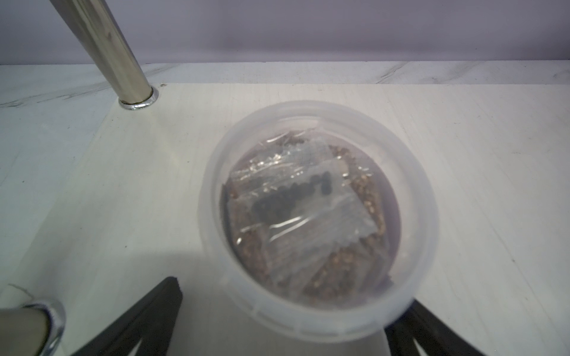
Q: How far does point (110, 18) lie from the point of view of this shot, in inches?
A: 5.0 inches.
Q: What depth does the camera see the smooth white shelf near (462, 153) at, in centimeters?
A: 15.4 centimeters.
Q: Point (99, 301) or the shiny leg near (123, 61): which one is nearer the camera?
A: Point (99, 301).
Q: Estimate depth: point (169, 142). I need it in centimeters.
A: 14.8 centimeters.
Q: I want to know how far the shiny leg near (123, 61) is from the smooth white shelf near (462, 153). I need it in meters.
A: 0.260 meters.
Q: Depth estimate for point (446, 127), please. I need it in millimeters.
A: 169 millimeters.
